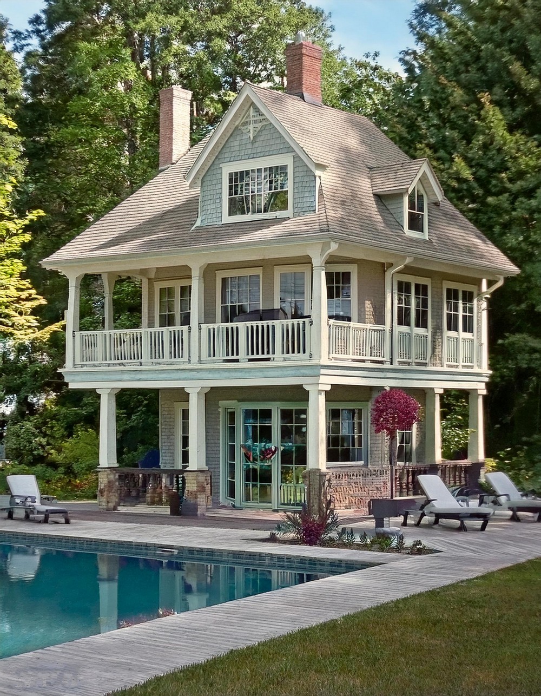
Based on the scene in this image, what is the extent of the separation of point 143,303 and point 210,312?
243 centimetres

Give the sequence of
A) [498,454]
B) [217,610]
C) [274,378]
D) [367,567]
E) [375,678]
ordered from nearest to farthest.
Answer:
1. [375,678]
2. [217,610]
3. [367,567]
4. [274,378]
5. [498,454]

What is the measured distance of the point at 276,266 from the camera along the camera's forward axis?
24953 millimetres

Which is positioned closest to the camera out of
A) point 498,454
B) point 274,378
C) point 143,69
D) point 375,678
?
point 375,678

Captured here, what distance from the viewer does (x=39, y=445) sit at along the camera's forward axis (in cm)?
3334

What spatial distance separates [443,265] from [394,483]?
6.05 meters

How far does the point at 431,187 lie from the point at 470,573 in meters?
13.7

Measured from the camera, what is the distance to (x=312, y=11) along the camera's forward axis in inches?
1677

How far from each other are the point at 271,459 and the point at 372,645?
15.0 m

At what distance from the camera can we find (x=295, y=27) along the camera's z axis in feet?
132

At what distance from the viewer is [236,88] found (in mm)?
40469

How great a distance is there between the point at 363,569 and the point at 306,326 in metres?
7.91

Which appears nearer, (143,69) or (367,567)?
(367,567)

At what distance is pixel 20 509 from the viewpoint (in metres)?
24.3

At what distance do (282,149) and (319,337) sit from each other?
15.4 feet

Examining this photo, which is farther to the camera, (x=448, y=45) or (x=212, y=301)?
(x=448, y=45)

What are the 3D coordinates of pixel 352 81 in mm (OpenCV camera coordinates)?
(3182, -10344, 40719)

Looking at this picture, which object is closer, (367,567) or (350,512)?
(367,567)

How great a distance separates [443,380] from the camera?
25.9 m

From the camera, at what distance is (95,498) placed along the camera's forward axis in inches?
1168

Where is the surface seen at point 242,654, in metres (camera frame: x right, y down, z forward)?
(-0.25, 2.76, 9.45)

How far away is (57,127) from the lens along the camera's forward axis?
39781mm

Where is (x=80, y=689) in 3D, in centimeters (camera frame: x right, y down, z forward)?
(-153, 274, 841)
